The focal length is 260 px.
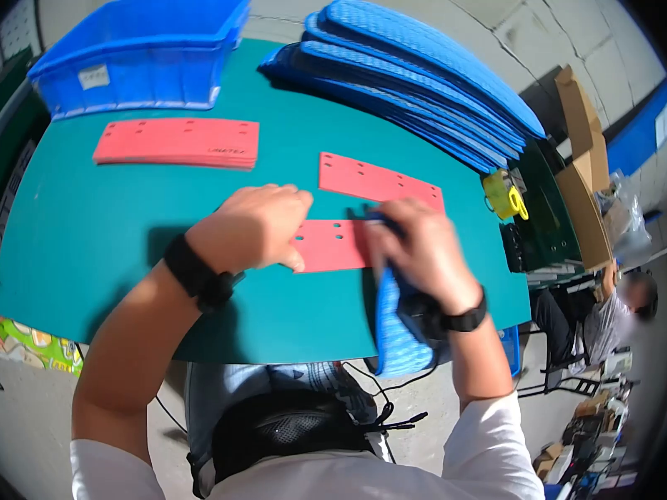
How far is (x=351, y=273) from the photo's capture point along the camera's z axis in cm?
30.1

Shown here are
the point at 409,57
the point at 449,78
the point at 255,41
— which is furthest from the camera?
the point at 255,41

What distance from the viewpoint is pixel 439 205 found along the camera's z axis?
1.327 ft

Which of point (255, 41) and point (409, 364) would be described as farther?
point (255, 41)

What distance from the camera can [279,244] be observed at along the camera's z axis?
0.20m

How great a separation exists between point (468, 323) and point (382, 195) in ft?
0.70

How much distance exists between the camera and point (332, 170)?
1.110 feet

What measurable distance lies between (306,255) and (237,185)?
12.1cm

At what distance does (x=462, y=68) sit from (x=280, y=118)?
29.8 centimetres

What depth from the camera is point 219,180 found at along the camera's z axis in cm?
27.8

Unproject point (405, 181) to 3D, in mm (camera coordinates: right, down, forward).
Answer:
(116, -109, 389)

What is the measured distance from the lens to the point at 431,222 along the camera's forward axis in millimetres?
237

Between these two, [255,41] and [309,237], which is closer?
[309,237]

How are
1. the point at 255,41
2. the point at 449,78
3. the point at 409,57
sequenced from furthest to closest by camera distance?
the point at 255,41, the point at 449,78, the point at 409,57

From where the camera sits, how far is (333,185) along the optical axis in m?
0.33

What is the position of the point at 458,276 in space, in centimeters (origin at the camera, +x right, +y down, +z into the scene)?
(12.4, 2.5, 23.1)

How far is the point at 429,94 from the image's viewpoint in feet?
1.14

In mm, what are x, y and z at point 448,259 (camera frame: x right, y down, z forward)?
(114, 9, 234)

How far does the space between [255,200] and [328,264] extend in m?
0.12

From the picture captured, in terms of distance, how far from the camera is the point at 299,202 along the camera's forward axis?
0.744ft

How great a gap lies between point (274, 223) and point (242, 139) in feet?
0.51

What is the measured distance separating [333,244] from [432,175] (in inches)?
11.15

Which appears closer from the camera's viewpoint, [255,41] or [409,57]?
[409,57]
